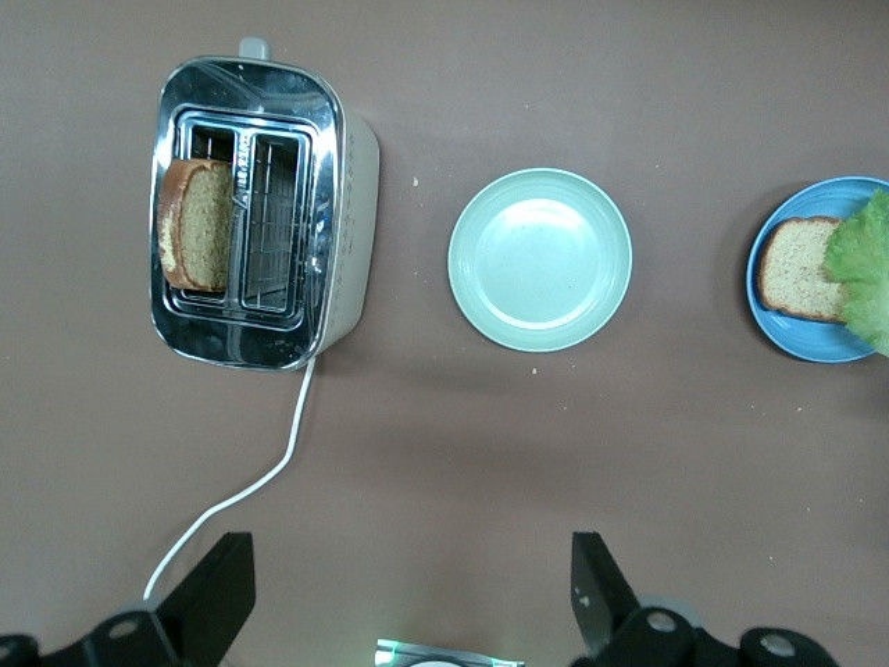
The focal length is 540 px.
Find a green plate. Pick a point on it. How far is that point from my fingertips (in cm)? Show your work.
Where the fingertips would meet: at (415, 543), depth: about 16.4 cm
Green plate: at (542, 249), depth: about 59.9 cm
Ahead = object depth - fingertip depth = 59.9 - 16.4 = 43.5 cm
Right of the fingertips: about 11.4 cm
Down from the fingertips: about -16.2 cm
Straight-line distance = sqrt(ahead^2 + right^2 + down^2) = sqrt(43.5^2 + 11.4^2 + (-16.2)^2) = 47.8 cm
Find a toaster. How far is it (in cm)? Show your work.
Location: (300, 153)
Opposite edges: (251, 367), (273, 63)
Size in the image = sqrt((273 - 251)^2 + (367 - 63)^2) = 305 px
Physical size: about 24.1 cm
Depth = focal length * physical size / size in the image = 540 * 24.1 / 305 = 42.7 cm
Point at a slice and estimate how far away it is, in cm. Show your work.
Location: (196, 191)
Opposite edges: (189, 288), (198, 159)
Size in the image = sqrt((198 - 189)^2 + (288 - 159)^2) = 129 px
Physical size: about 9.9 cm
Depth = focal length * physical size / size in the image = 540 * 9.9 / 129 = 41.4 cm
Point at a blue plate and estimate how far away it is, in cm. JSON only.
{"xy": [838, 198], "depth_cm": 57.1}
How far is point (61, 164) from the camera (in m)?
0.612
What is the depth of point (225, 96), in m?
0.414
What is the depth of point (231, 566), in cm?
13.5
